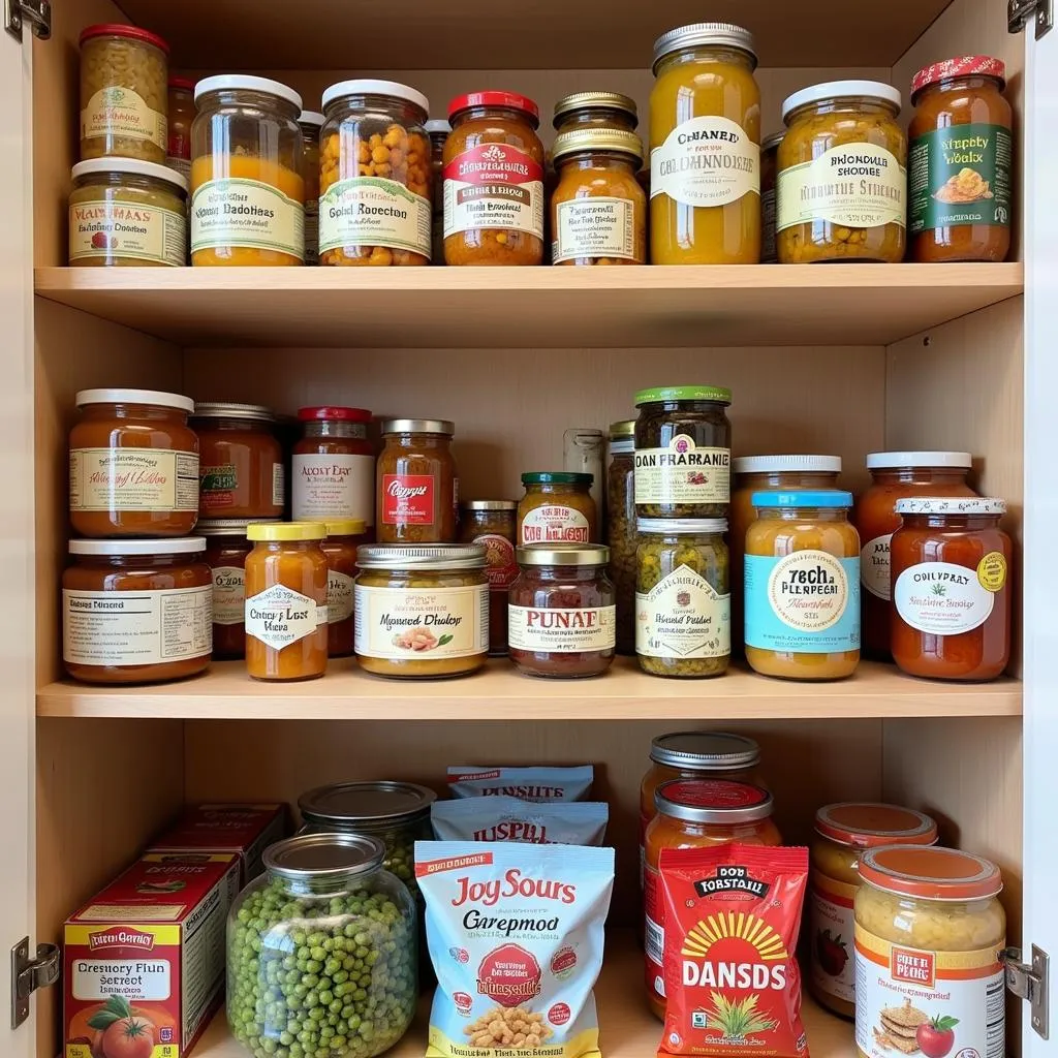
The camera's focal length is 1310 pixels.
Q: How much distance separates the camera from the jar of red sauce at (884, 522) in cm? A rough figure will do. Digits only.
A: 102
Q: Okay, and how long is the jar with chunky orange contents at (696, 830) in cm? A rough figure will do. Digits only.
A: 18
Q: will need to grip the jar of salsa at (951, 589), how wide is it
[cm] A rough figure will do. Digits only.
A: 8
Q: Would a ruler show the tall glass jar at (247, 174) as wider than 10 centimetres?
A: no
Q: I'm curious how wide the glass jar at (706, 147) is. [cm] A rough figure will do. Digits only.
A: 8
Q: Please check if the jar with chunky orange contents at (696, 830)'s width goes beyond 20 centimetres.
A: no
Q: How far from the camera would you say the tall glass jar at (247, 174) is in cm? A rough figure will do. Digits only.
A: 95
